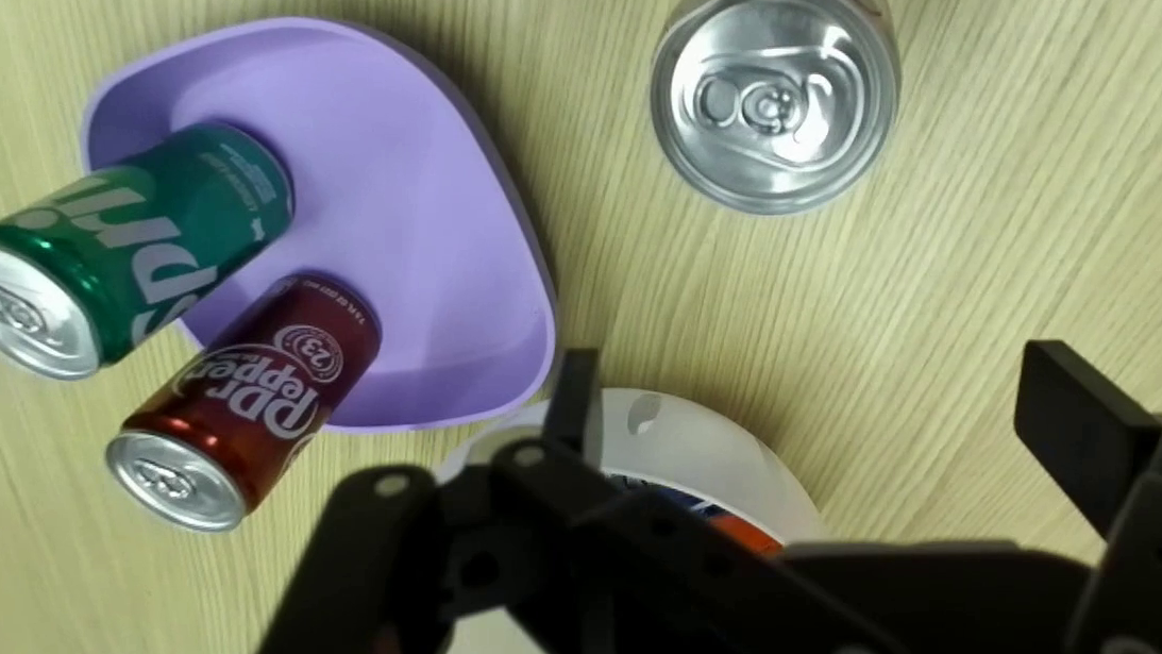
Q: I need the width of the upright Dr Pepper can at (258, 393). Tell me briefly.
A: Close to 2.1 in.
